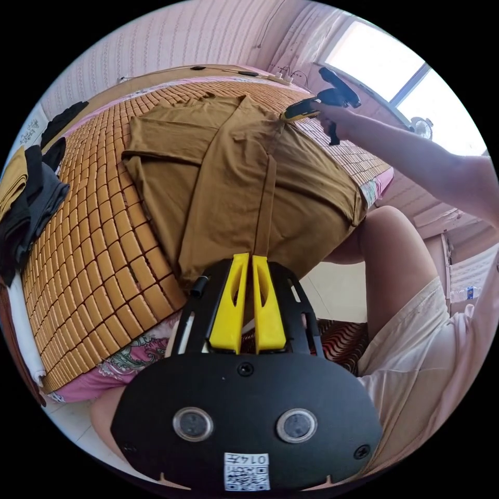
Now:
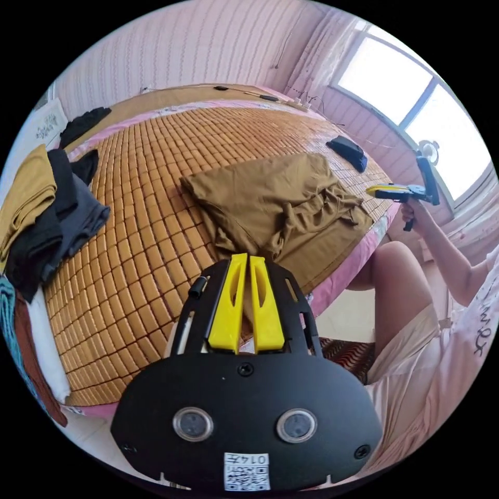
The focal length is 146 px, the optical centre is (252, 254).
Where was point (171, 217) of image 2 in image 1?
[114, 181]
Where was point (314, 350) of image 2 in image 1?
on the gripper
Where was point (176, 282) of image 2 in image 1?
[109, 244]
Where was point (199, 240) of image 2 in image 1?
[135, 198]
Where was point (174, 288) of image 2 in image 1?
[107, 251]
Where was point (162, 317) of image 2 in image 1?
[95, 284]
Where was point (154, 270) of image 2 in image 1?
[93, 235]
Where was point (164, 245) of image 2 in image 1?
[104, 209]
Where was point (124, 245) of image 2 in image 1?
[74, 216]
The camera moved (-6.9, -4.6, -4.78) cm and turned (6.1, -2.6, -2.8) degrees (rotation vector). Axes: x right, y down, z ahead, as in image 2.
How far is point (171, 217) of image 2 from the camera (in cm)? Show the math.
In image 1: (114, 181)
Lens distortion: too large to triangulate
Estimated depth ≈ 22.0 cm
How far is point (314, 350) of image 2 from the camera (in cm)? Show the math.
In image 1: it moves with the camera, so can't triangulate
Estimated depth ≈ 5.7 cm
